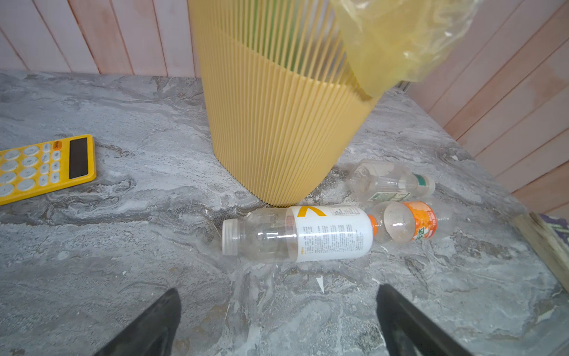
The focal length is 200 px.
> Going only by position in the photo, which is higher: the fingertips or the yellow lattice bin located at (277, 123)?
In the photo, the yellow lattice bin located at (277, 123) appears higher than the fingertips.
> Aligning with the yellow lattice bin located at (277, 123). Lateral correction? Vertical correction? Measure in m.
I'd say 0.002 meters to the left and 0.048 meters up.
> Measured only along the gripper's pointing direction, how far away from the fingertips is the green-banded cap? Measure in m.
0.252 meters forward.
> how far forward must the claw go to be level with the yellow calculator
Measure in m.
I'd say 0.181 meters.
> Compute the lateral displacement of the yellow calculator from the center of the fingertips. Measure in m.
About 0.309 meters to the left.
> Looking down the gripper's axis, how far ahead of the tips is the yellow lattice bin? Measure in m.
0.136 meters.
